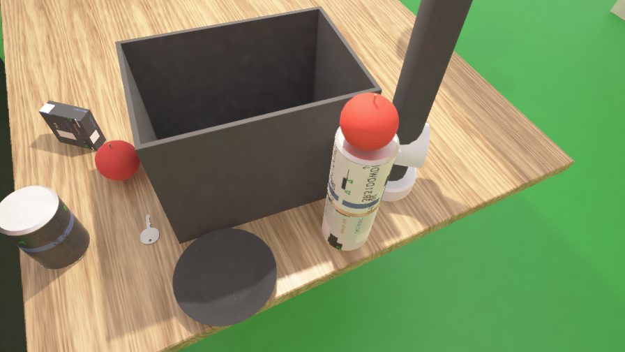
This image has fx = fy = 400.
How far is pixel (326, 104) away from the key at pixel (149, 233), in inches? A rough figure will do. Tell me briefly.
Roughly 13 inches in a straight line.
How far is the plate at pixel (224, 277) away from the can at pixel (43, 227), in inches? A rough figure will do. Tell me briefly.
Roughly 9 inches in a straight line.
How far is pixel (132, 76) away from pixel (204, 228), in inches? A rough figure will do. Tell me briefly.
Roughly 9 inches in a straight line.
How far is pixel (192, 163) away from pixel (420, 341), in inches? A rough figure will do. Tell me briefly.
Roughly 40 inches in a straight line.
